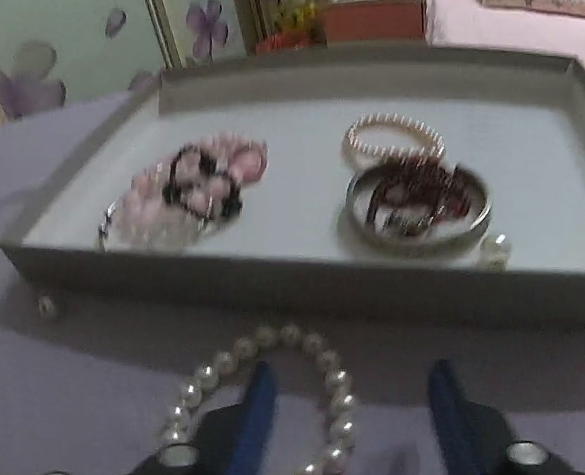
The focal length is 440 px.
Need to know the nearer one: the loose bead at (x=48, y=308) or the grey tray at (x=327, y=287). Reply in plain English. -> Closer: the grey tray
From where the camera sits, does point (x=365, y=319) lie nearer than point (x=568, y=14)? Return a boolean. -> True
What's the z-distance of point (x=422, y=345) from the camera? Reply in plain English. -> Approximately 14.6 cm.
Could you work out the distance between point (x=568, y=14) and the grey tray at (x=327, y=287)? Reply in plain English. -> Looks like 172.6 cm.
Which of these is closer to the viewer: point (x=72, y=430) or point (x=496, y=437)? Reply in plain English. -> Point (x=496, y=437) sits closer.
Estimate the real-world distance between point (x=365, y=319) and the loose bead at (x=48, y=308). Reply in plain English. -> Just about 15.8 cm.
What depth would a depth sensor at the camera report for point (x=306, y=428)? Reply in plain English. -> The camera is 13.4 cm from point (x=306, y=428).
